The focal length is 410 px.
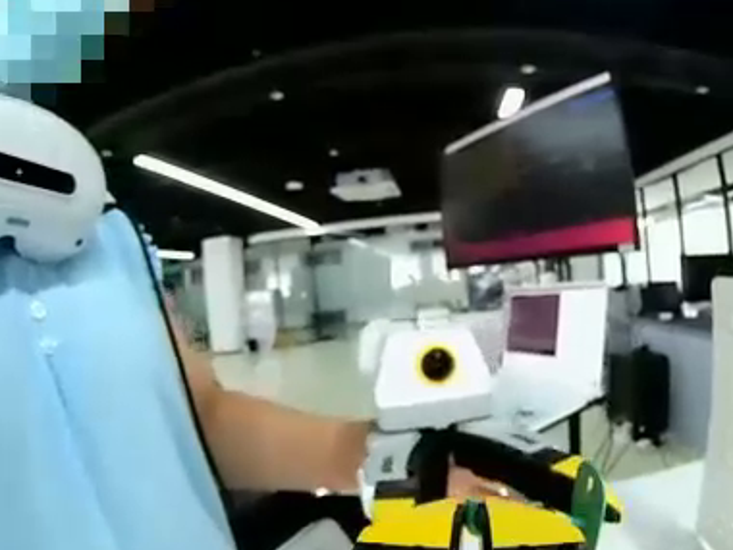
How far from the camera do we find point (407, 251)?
17.401 ft

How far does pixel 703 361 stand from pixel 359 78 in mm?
2924

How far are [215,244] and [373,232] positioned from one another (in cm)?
279.8

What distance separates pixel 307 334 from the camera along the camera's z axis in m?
5.921

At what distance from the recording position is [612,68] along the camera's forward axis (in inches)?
90.79

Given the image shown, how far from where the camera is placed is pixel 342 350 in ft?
18.618

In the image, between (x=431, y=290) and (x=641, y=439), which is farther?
(x=431, y=290)

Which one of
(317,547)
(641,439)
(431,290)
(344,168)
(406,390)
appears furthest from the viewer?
(431,290)

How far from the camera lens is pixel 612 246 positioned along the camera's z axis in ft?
2.065

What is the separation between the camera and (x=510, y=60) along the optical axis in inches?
96.34

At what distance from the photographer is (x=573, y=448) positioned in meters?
0.895

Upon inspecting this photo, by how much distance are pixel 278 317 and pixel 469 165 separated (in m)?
5.460

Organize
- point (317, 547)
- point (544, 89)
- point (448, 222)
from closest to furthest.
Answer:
point (317, 547)
point (448, 222)
point (544, 89)

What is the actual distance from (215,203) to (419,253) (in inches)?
115.15

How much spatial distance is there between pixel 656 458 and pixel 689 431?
0.870 ft

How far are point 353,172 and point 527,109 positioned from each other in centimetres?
423.8

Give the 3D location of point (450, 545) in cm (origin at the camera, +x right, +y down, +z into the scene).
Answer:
(1.5, 5.9, 7.5)

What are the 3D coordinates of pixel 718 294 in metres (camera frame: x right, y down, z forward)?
(0.393, 0.014, 0.337)

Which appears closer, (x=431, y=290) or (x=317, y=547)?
(x=317, y=547)

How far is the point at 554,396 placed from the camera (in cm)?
78.1

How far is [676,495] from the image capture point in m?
0.448

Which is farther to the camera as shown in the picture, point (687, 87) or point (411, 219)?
point (411, 219)

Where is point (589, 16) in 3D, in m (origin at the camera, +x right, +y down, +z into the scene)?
(1.221, -1.644, 1.865)
